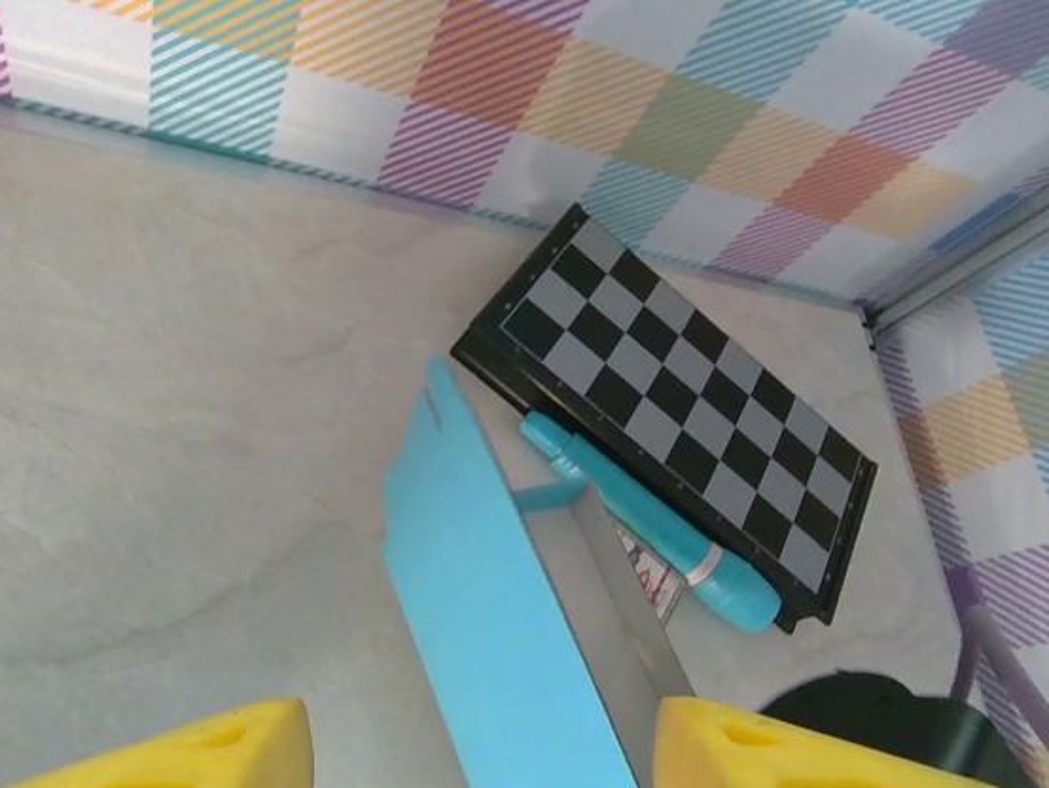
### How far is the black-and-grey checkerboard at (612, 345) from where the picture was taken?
The range from the camera to the black-and-grey checkerboard at (612, 345) is 585 mm.

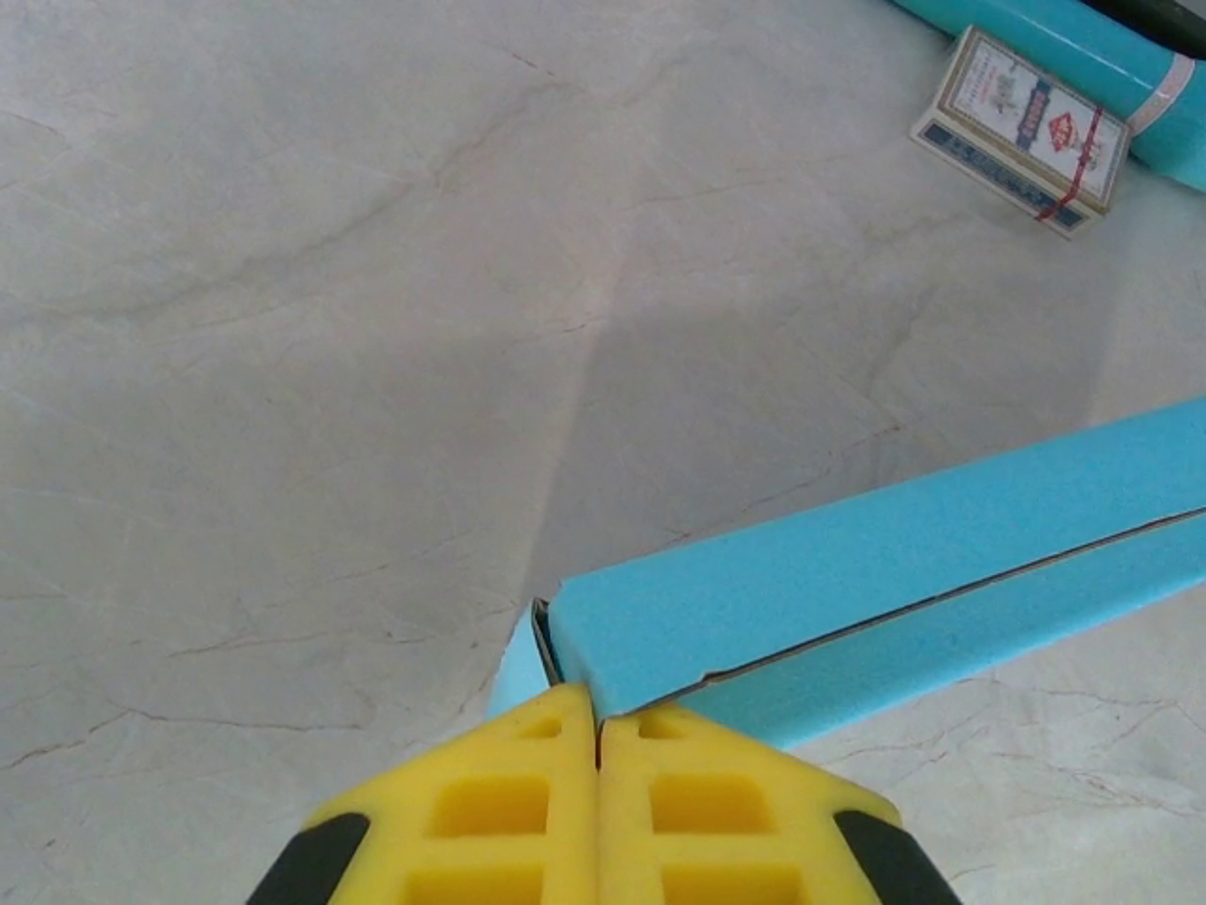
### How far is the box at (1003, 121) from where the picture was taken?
The range from the camera to the box at (1003, 121) is 313 mm.

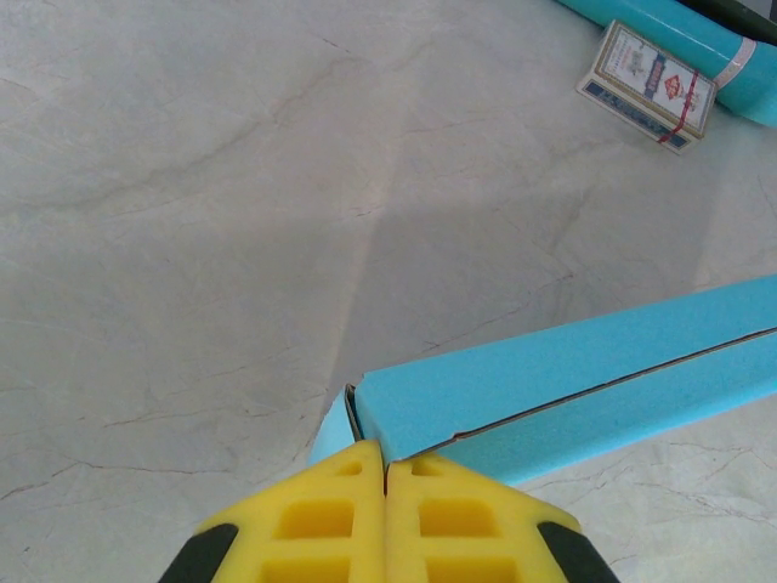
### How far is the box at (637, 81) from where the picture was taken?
The range from the camera to the box at (637, 81) is 317 mm.

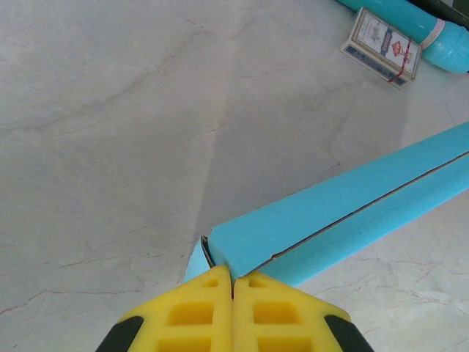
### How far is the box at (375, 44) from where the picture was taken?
The range from the camera to the box at (375, 44) is 319 mm.

